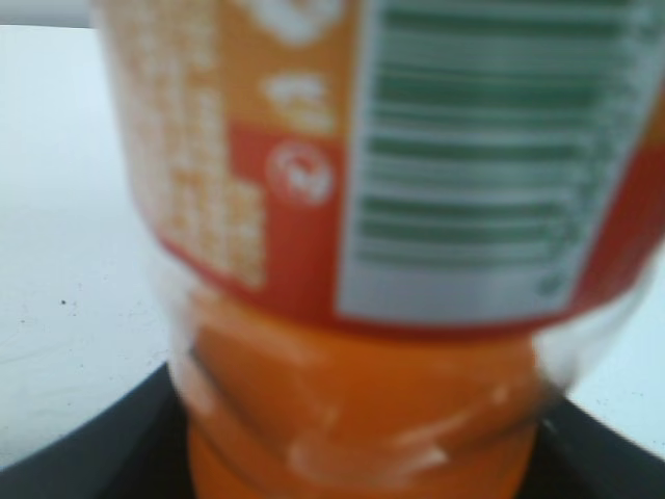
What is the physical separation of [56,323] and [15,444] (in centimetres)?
4.2

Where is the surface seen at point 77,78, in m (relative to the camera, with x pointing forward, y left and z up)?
(0.279, 0.138, 0.083)

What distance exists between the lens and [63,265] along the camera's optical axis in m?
0.183

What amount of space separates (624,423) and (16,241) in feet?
0.686

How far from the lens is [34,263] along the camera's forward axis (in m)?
0.182

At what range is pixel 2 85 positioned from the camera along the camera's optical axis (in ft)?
0.874

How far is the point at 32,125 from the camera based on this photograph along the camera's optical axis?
0.841 ft

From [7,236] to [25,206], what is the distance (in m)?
0.020

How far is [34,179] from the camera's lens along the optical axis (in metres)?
0.224

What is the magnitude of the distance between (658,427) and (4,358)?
18.4 centimetres

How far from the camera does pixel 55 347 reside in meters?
0.153

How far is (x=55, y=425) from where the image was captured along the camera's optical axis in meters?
0.132

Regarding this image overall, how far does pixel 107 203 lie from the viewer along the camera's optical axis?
0.701ft

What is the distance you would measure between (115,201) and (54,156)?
0.166 ft

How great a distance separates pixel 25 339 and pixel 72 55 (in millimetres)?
189

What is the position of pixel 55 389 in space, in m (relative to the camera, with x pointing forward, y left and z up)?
(0.141, 0.076, -0.043)

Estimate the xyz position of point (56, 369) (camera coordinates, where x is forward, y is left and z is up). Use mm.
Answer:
(147, 79, -39)

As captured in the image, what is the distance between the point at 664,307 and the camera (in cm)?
18.0
